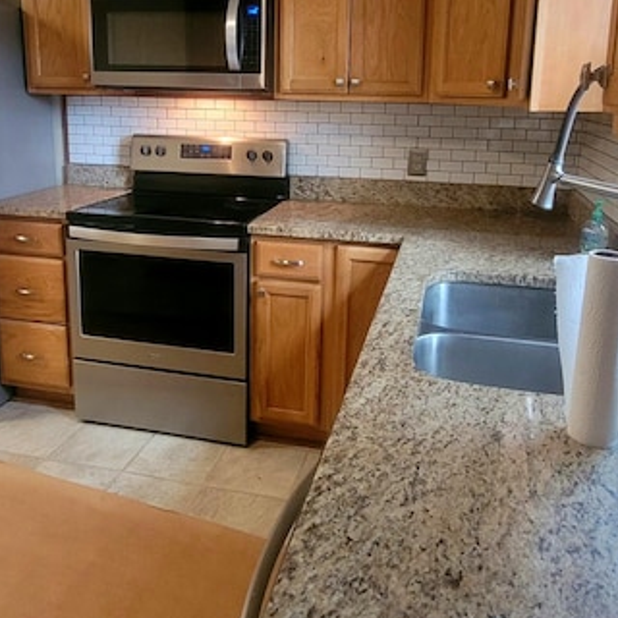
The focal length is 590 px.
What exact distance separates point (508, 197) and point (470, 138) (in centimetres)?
31

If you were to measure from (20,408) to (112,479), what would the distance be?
0.78m

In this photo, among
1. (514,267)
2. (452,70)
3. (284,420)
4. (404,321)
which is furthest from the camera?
(284,420)

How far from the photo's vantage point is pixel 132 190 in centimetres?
290

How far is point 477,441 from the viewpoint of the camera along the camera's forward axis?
972 millimetres

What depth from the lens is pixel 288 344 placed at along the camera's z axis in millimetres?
2431

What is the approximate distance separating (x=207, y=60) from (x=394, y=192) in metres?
1.02

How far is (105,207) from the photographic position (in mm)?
2553

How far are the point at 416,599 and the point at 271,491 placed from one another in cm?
173

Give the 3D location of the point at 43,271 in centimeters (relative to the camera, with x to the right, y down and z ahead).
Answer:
(-116, -18, 254)

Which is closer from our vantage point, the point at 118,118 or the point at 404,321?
the point at 404,321

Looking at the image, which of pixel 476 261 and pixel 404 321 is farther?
pixel 476 261

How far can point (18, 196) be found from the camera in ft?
8.79

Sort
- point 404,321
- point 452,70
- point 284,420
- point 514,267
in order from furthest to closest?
point 284,420 → point 452,70 → point 514,267 → point 404,321

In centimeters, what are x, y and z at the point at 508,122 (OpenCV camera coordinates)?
(86, -82, 253)

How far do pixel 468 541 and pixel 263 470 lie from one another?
1.78m

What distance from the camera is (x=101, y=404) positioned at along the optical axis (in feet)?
8.70

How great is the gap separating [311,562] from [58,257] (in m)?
2.15

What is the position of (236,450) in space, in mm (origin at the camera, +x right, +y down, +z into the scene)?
(-308, 563, 2580)

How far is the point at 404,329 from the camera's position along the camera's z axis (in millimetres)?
1375

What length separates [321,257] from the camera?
7.52 feet

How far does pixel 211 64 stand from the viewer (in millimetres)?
2298

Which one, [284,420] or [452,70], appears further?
[284,420]
